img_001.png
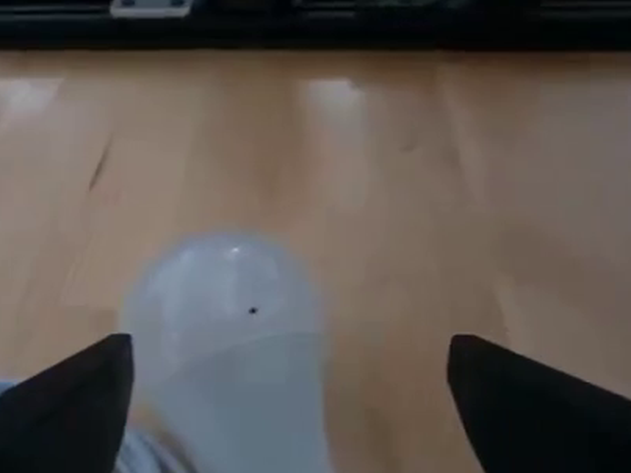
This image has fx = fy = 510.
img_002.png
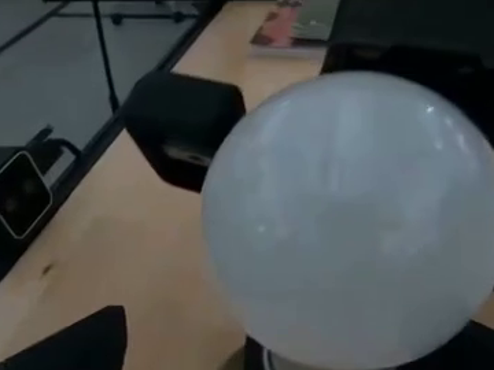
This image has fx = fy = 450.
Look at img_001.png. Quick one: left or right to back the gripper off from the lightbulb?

right

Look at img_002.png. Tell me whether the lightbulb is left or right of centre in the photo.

right

